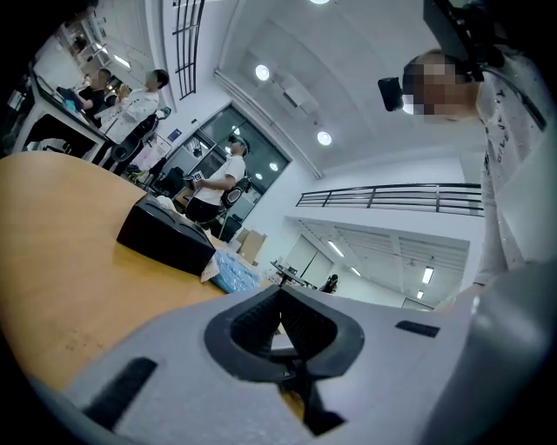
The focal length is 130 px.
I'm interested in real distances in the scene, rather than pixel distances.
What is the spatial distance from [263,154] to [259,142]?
0.469 meters

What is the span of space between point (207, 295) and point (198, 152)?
4658 millimetres

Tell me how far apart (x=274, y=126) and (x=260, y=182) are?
6.802ft

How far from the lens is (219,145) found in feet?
12.174

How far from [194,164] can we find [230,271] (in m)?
4.477

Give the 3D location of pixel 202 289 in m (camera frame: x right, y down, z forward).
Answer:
(-0.166, 0.148, 0.241)

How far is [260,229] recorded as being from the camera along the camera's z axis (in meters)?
4.562

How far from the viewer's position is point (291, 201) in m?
4.972

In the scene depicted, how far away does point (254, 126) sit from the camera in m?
4.060

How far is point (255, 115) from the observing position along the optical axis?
369.3 cm

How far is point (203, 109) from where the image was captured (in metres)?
2.908

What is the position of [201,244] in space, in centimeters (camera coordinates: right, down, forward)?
(-17.6, 5.2, 27.0)

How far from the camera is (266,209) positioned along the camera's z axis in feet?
15.003

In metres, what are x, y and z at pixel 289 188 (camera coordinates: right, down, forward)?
(0.381, -1.263, 4.846)

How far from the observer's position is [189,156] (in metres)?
3.376

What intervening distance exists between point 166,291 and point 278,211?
4.650 meters

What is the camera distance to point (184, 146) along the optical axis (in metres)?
3.243
